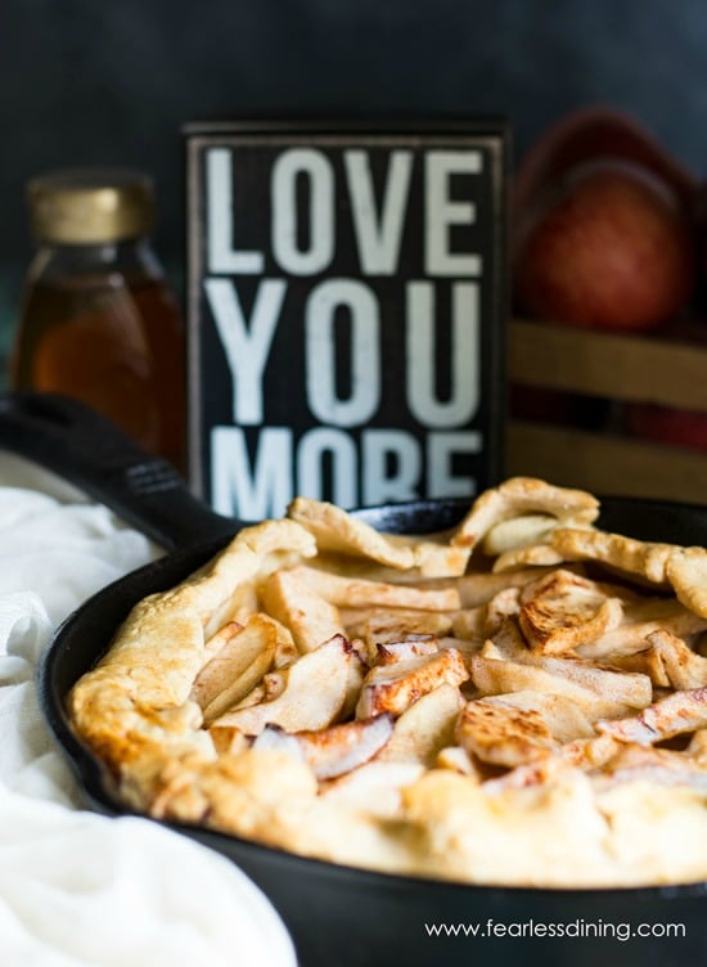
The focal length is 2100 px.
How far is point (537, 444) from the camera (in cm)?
87.9
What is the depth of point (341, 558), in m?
0.676
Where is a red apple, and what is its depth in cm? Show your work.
Pixel: (604, 250)
Edge pixels: (513, 259), (692, 239)
Apparent size = √((692 - 513)² + (259 - 239)²) = 180 px
Physical size ≈ 7.3 cm
Depth = focal length × physical size / apparent size = 2100 × 7.3 / 180 = 85.2 cm
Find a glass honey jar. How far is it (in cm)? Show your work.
Pixel: (103, 306)
Edge pixels: (70, 172), (149, 450)
Apparent size = √((149 - 70)² + (450 - 172)²) = 289 px
Physical size ≈ 12.1 cm
Depth = focal length × physical size / apparent size = 2100 × 12.1 / 289 = 87.9 cm
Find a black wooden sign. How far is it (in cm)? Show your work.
Pixel: (345, 310)
Edge pixels: (329, 499), (360, 125)
Apparent size = √((360 - 329)² + (499 - 125)²) = 375 px
Physical size ≈ 14.8 cm
Depth = focal length × physical size / apparent size = 2100 × 14.8 / 375 = 82.9 cm
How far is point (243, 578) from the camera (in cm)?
64.2
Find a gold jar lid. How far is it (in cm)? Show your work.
Pixel: (90, 206)
Edge pixels: (30, 208), (153, 203)
Apparent size = √((153 - 30)² + (208 - 203)²) = 123 px
Physical size ≈ 5.1 cm
Depth = focal length × physical size / apparent size = 2100 × 5.1 / 123 = 87.1 cm
